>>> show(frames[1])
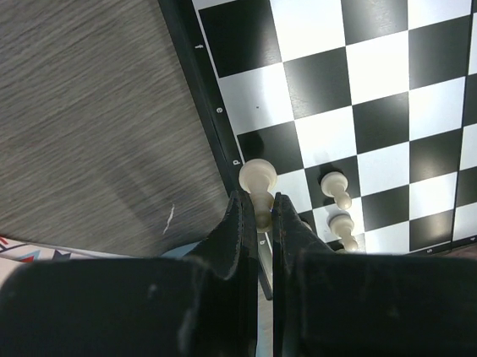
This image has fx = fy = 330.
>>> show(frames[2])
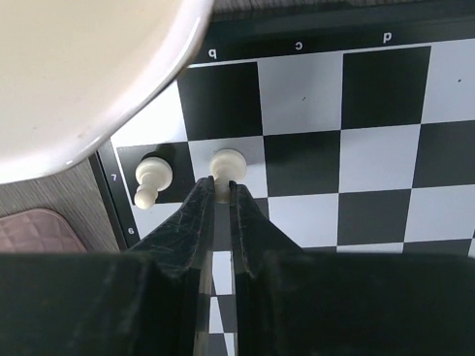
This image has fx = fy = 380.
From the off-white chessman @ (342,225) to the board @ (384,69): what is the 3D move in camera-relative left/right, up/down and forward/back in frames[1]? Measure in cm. right: 1.2 cm, up: 8.8 cm, back: 4.2 cm
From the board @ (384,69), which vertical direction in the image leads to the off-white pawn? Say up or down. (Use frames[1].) down
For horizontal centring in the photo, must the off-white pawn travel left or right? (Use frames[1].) left
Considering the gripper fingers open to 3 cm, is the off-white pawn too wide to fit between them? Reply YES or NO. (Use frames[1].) NO
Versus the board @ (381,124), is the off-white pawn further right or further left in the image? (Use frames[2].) left
